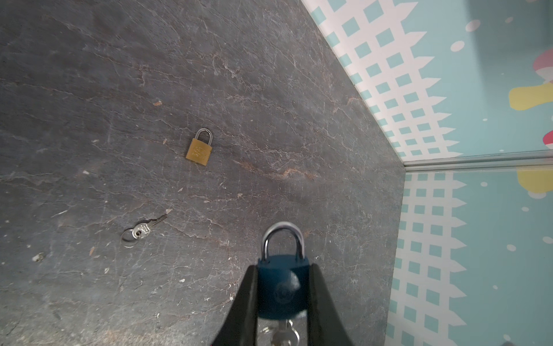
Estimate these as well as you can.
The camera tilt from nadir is 39°.
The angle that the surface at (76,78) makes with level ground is 0°.
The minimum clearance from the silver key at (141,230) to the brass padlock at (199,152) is 6.2 centimetres.
